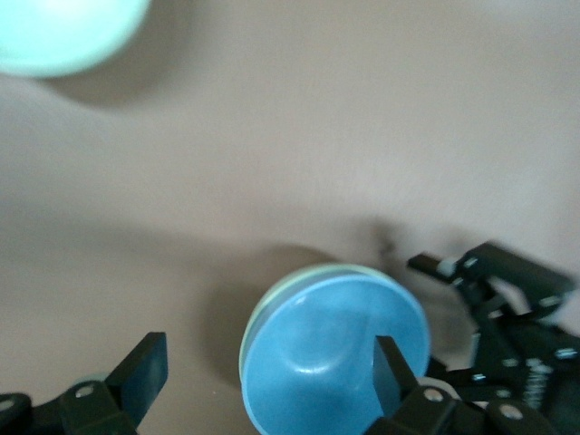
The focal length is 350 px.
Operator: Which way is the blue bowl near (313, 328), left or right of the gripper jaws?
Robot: Right.
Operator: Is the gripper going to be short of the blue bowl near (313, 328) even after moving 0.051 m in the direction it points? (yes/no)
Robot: Yes.
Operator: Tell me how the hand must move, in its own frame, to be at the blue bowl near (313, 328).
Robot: Right: 0.026 m, down: 0.032 m, forward: 0.110 m.
